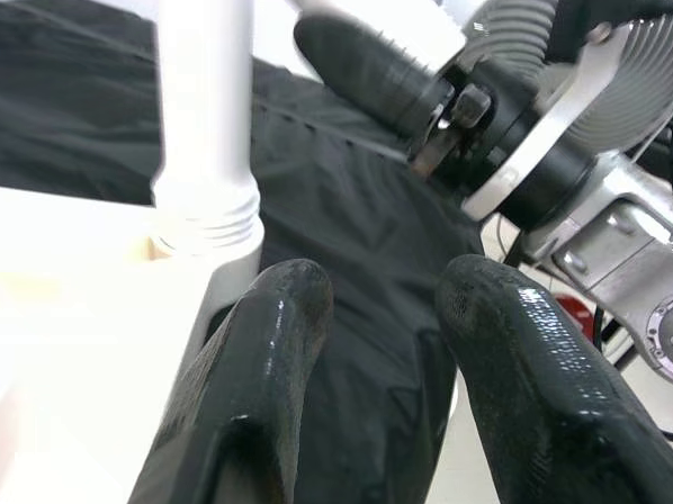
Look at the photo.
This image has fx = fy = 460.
Which is farther from the spot the photo was taken from, point <151, 464> or point <401, 26>?
Point <401, 26>

Given point <571, 221> and point <493, 336>, return the one farther from the camera.
Point <571, 221>

depth from camera for point <420, 150>
Give it in millimeters.
178 mm

Is point <351, 178> more than 540 mm from where the picture was taken?
Nope

